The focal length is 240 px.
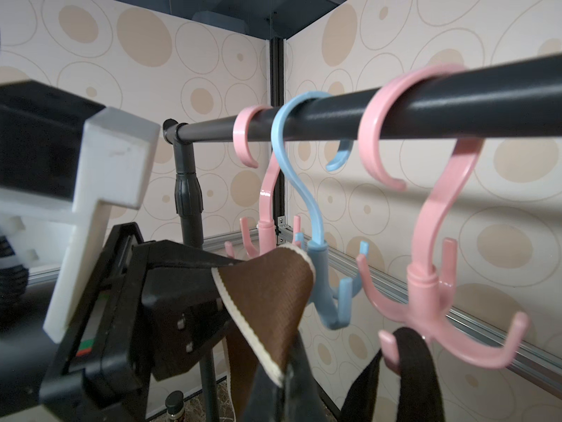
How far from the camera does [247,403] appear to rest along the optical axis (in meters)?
0.062

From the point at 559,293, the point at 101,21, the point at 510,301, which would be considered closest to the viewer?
the point at 559,293

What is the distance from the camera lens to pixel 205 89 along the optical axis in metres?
0.600

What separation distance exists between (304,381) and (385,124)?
0.273 ft

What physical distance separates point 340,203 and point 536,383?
389 mm

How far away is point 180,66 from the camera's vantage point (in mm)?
560

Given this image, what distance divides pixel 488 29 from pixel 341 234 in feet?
1.329

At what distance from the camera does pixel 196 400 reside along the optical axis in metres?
0.681

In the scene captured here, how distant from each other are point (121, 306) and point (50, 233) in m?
0.040

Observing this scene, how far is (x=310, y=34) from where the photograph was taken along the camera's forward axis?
0.566m

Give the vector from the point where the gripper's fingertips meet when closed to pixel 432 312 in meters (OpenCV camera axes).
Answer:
(0.068, -0.007, 0.012)

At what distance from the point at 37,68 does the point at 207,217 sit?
1.400 ft

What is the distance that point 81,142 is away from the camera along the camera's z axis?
7.8cm

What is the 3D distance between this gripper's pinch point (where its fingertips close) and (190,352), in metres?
0.076

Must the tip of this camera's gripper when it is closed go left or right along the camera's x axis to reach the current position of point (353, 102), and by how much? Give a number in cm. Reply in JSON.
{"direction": "right", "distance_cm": 2.7}

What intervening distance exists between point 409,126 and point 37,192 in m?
0.127

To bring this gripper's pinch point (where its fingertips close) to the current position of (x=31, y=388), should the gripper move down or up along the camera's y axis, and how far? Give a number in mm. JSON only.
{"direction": "down", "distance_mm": 24}

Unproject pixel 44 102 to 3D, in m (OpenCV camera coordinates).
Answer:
(-0.074, -0.032, 0.074)

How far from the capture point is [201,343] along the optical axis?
0.146 m

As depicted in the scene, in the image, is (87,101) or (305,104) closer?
(87,101)

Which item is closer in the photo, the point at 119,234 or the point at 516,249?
the point at 119,234

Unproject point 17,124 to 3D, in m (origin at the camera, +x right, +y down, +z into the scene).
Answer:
(-0.079, -0.024, 0.071)

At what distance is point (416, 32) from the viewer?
1.211 ft

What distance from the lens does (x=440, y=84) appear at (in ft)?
0.227

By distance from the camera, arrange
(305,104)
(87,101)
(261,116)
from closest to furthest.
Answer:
(87,101) → (305,104) → (261,116)

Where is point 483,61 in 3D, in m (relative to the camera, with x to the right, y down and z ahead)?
(0.267, -0.184, 0.307)

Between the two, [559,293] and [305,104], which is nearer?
[305,104]
